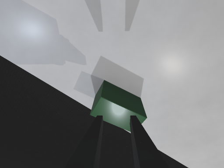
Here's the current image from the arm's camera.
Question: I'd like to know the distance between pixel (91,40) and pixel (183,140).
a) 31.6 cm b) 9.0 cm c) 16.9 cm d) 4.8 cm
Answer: a

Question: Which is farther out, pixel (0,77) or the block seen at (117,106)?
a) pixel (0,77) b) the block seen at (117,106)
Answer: a

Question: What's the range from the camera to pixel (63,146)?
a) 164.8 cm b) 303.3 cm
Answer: a

